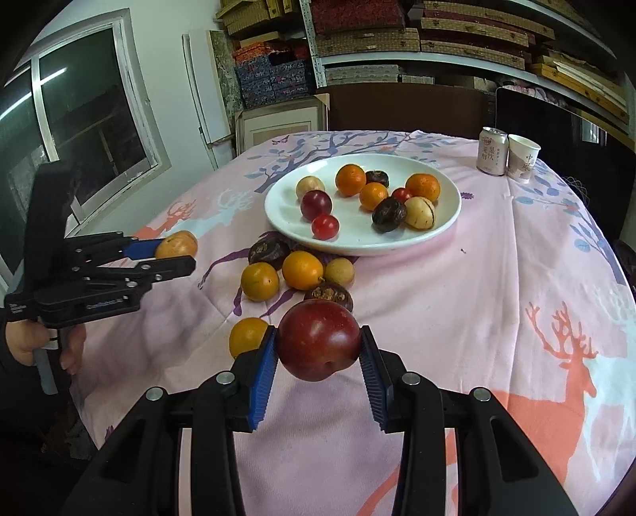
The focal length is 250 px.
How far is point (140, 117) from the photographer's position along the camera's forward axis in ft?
2.886

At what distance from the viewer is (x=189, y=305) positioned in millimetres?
244

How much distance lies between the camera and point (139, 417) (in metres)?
0.048

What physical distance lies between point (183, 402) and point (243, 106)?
184.7cm

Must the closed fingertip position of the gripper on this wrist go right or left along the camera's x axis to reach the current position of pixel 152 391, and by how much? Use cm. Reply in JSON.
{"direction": "left", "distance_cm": 5.7}

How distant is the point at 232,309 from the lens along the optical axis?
0.231m

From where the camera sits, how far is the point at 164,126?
98.6 cm

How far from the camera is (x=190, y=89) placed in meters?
1.008

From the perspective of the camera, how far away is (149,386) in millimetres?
168

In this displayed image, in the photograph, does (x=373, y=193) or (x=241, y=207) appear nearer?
(x=373, y=193)

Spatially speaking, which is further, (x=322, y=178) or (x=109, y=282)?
(x=322, y=178)

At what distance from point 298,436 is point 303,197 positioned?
25.5 cm

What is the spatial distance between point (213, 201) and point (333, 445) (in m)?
0.427

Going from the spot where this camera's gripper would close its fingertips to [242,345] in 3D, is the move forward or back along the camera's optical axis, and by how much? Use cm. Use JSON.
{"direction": "forward", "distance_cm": 3.9}

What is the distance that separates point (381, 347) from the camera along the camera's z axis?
0.589 feet

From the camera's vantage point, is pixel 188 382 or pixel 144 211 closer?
pixel 188 382

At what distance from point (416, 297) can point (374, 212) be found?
111 millimetres

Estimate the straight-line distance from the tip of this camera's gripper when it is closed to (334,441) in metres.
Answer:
0.075

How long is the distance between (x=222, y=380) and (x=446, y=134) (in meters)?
1.291

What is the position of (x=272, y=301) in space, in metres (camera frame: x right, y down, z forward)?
(-0.045, 0.030, 0.232)

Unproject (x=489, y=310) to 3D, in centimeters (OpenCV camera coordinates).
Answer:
(15.2, 3.6, 17.9)

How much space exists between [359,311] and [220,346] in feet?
0.421

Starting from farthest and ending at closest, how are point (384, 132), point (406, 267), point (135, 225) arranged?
point (135, 225) > point (384, 132) > point (406, 267)

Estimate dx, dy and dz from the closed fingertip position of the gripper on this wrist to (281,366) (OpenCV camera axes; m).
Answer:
(-0.031, 0.039, 0.051)

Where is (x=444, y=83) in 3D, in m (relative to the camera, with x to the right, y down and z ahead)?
(0.635, -0.955, 0.847)

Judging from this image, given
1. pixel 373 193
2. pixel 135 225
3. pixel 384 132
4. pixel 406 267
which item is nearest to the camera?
pixel 406 267

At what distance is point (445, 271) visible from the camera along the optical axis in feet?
0.733
